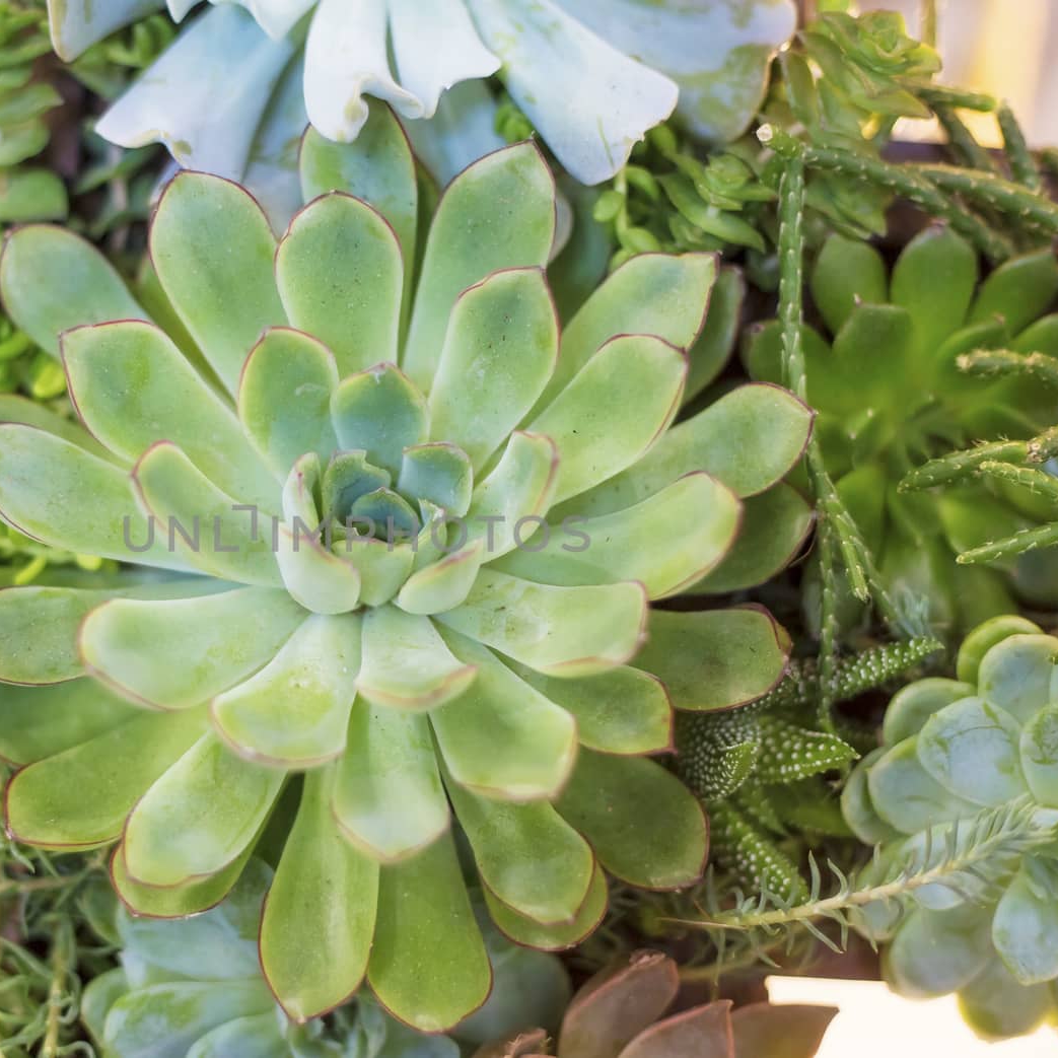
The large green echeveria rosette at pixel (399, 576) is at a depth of 248 millimeters.
